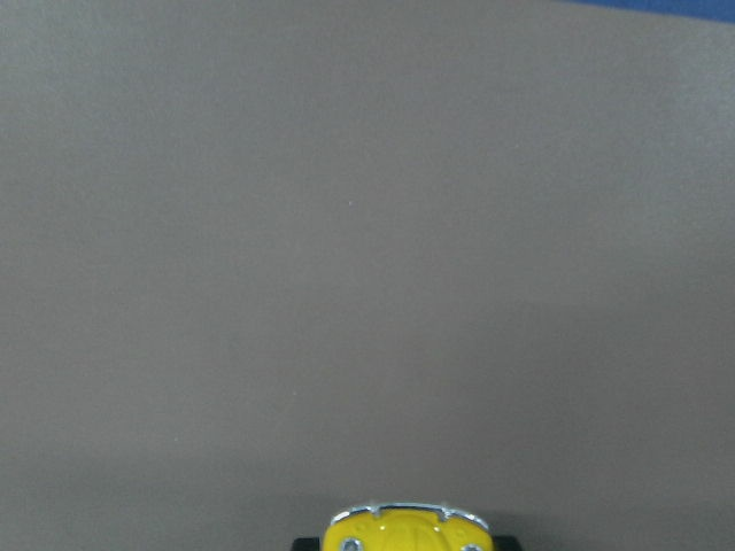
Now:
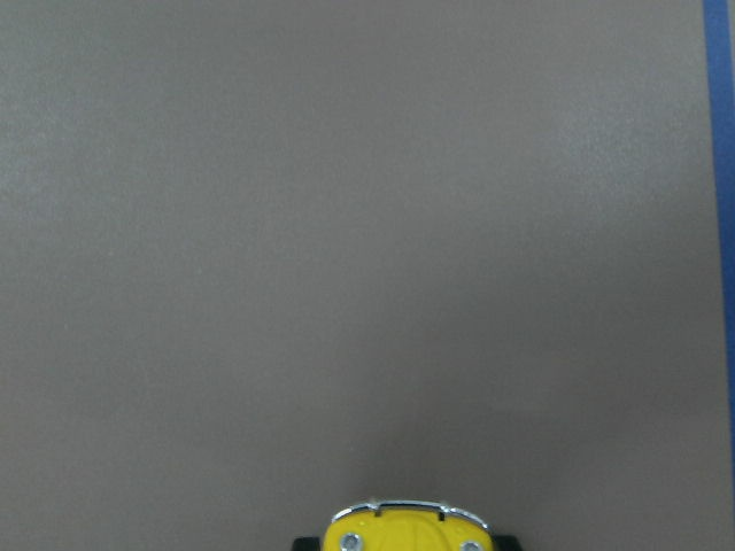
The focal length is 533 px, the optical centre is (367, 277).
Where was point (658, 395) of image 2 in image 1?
[711, 530]
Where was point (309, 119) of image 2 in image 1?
[399, 246]
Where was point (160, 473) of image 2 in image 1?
out of view
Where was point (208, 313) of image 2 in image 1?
[298, 438]
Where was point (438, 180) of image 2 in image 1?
[526, 316]
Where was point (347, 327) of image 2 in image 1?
[427, 457]
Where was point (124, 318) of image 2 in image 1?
[221, 439]
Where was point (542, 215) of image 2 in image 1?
[628, 356]
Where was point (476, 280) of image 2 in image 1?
[554, 418]
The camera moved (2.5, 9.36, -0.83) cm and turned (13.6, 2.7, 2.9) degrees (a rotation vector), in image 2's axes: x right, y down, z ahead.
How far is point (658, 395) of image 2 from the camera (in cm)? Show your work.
Same point in image 1: (711, 530)
Lens distortion: small
With the camera's turn undone = (711, 530) rotated by (-13.6, -2.7, -2.9) degrees = (742, 675)
Disparity in y = 675 - 395 = 280 px
Pixels from centre = 675 - 277 = 398 px
Depth = (focal length × move down - pixels from centre × move ahead) / disparity = (533 × 9.36 - 398 × (-0.83)) / 280 = (4988.88 - (-330.34)) / 280 = 5319.22 / 280 = 19.0 cm
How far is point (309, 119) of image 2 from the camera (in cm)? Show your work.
Same point in image 1: (399, 246)
Lens distortion: small
With the camera's turn undone = (399, 246) rotated by (-13.6, -2.7, -2.9) degrees = (376, 373)
Disparity in y = 373 - 119 = 254 px
Pixels from centre = 373 - 277 = 96 px
Depth = (focal length × move down - pixels from centre × move ahead) / disparity = (533 × 9.36 - 96 × (-0.83)) / 254 = (4988.88 - (-79.68)) / 254 = 5068.56 / 254 = 20.0 cm
